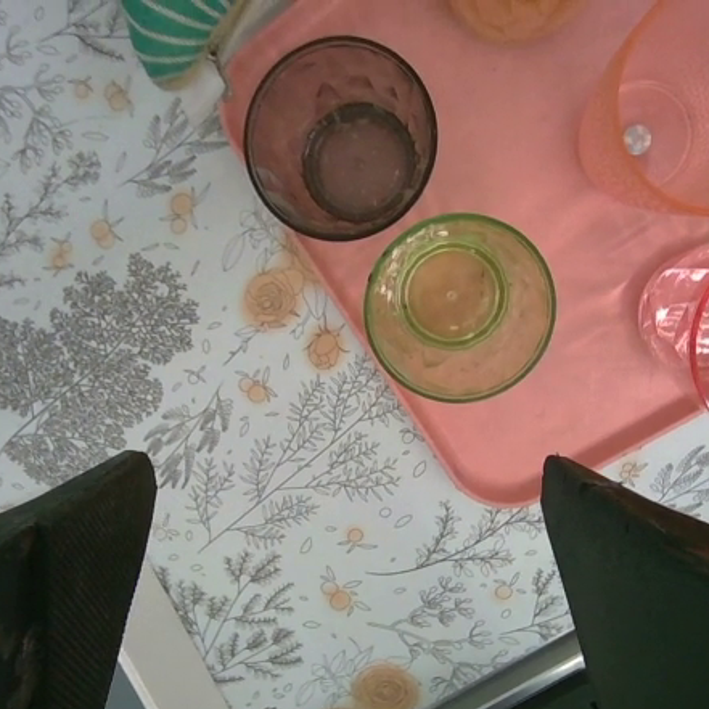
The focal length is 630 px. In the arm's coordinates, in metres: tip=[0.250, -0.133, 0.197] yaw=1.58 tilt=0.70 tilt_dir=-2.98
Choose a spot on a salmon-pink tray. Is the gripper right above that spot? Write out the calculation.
Salmon-pink tray: at (597, 397)
Where the gripper would land: (392, 358)
Offset right in the picture ~ 0.105 m
Offset up in the picture ~ -0.018 m
Picture right, in the arm's axes = (cos(yaw), sin(yaw)) = (cos(1.58), sin(1.58)) = (-0.009, 1.000)
Picture up, in the arm's axes = (-sin(yaw), cos(yaw)) = (-1.000, -0.009)
Move = offset right * picture right + offset up * picture up = 0.105 * (-0.009, 1.000) + (-0.018) * (-1.000, -0.009) = (0.017, 0.105) m
Target = tip + move = (0.250, -0.133) + (0.017, 0.105) = (0.267, -0.028) m
Distance to move = sqrt(0.017**2 + 0.105**2) = 0.106 m
Lined up (within 0.02 m)? 0.106 >= 0.02, so no
